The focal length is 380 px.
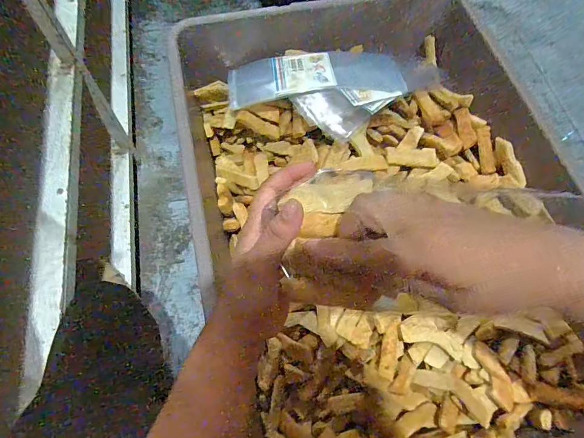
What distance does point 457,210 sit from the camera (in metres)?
0.453

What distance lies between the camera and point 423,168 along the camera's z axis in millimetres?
461

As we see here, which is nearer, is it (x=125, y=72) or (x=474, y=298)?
(x=474, y=298)

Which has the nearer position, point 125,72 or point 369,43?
point 369,43

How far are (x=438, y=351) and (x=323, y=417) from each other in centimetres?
13.3

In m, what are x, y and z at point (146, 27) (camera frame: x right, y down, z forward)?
(-0.408, -0.537, 1.073)

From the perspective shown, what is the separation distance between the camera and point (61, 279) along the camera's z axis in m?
0.509

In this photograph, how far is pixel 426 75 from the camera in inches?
20.70

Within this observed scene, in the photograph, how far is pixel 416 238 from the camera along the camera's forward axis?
1.467ft

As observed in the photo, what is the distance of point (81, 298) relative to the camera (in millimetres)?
513

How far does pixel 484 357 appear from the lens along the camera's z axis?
37.5cm

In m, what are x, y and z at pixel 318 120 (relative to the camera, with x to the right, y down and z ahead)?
(0.033, -0.122, 0.474)

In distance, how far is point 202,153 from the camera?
512mm

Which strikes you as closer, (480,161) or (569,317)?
(569,317)

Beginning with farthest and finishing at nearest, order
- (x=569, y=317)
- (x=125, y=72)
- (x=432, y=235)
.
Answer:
1. (x=125, y=72)
2. (x=432, y=235)
3. (x=569, y=317)

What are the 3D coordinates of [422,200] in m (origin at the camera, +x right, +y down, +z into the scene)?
(0.157, -0.022, 0.460)

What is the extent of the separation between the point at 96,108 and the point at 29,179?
253 mm

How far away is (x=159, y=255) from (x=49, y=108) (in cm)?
47.8

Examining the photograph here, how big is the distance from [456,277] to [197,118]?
375 mm

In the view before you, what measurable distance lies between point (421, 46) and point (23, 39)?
0.582 metres

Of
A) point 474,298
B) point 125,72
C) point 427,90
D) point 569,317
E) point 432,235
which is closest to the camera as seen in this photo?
point 569,317

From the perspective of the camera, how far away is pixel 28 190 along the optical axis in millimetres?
535

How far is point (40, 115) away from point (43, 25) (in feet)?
0.484
